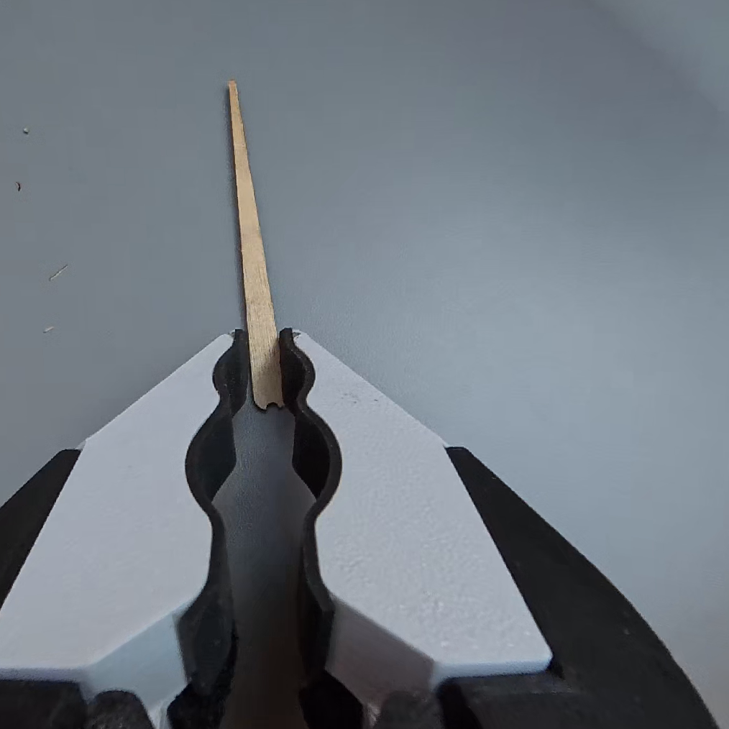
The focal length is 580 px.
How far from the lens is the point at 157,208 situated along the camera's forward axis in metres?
0.162

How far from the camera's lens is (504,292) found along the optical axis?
0.170 metres

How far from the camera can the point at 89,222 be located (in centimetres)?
15.7

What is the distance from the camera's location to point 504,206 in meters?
0.180

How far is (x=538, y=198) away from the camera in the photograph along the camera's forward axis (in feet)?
0.598

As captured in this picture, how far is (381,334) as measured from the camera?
160 millimetres

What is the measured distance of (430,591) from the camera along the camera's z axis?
0.073 m

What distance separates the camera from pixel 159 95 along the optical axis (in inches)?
6.89

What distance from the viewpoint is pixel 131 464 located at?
0.286 ft
